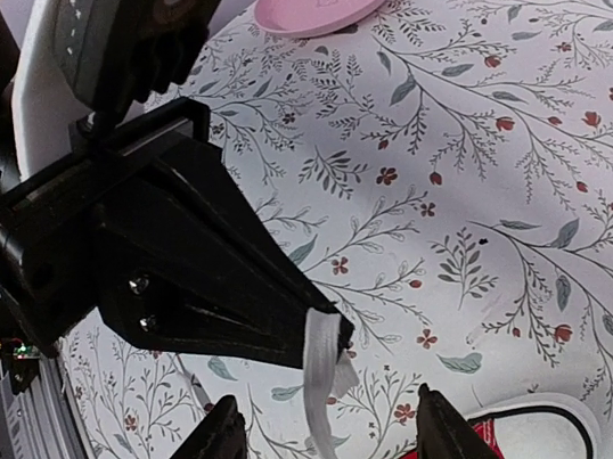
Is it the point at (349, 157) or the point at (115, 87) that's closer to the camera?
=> The point at (115, 87)
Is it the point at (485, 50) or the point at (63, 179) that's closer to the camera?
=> The point at (63, 179)
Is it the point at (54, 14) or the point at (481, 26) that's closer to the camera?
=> The point at (54, 14)
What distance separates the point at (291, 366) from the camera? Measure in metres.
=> 0.117 m
